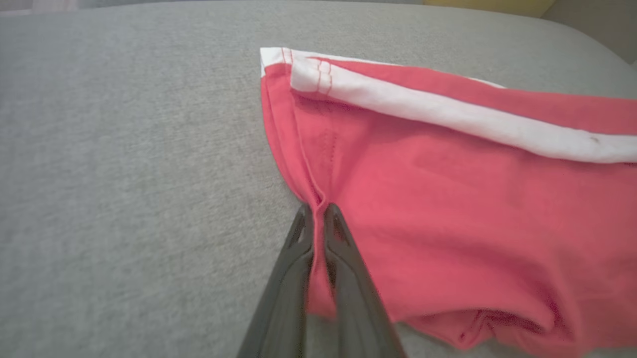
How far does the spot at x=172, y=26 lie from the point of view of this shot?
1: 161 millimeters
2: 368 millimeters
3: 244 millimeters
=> 1
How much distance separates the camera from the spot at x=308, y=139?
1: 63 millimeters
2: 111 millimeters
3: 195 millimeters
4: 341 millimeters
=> 2
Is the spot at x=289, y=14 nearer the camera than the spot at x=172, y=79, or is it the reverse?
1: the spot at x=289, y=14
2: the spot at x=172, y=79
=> 2
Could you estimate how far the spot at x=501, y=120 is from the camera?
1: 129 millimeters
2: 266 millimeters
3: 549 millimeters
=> 1
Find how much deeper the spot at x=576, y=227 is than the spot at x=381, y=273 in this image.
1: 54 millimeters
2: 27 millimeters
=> 2
